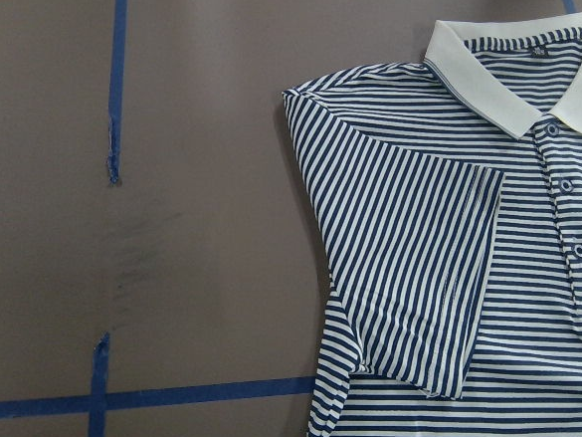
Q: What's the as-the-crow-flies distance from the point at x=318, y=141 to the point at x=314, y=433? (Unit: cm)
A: 19.9 cm
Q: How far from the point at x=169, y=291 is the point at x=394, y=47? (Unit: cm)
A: 27.0 cm
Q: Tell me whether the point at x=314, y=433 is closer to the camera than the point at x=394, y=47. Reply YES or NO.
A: YES
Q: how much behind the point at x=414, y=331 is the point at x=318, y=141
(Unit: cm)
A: 4.5 cm
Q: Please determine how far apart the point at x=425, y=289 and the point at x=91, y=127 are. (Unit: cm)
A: 27.1 cm
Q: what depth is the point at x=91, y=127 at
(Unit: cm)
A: 35.1 cm
